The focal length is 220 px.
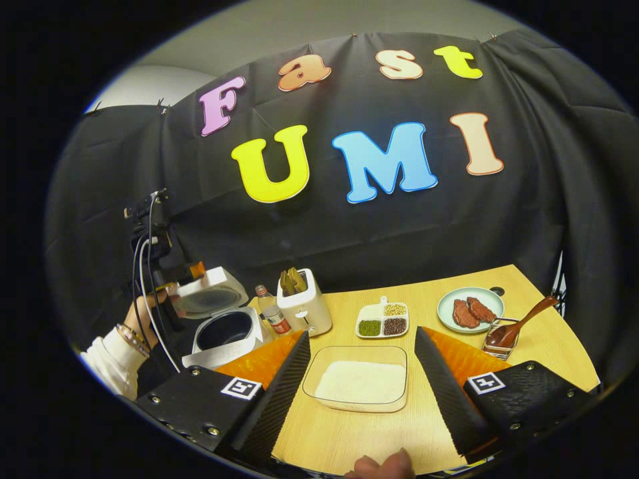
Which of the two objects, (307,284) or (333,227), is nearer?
(307,284)

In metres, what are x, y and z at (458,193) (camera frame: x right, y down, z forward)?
(0.506, -0.201, 0.653)

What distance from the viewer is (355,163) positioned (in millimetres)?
707

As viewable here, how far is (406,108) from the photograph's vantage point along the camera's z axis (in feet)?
1.961

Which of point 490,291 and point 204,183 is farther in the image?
point 204,183

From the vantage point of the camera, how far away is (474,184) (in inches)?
24.55

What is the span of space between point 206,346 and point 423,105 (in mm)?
1139

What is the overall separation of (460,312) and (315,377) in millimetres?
436

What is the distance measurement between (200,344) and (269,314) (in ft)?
0.785

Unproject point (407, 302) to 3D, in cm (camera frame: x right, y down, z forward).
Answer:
(28.1, 23.5, 62.6)

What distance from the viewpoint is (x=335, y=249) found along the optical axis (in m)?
0.825

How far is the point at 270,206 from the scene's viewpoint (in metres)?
0.810

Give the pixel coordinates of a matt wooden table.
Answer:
[531,345]

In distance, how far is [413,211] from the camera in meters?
0.718

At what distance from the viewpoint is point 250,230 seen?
856 mm

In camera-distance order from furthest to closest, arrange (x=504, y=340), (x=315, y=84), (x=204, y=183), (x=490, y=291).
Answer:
(x=204, y=183)
(x=315, y=84)
(x=490, y=291)
(x=504, y=340)

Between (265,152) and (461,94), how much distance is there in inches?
32.46

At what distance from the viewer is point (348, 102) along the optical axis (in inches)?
24.96
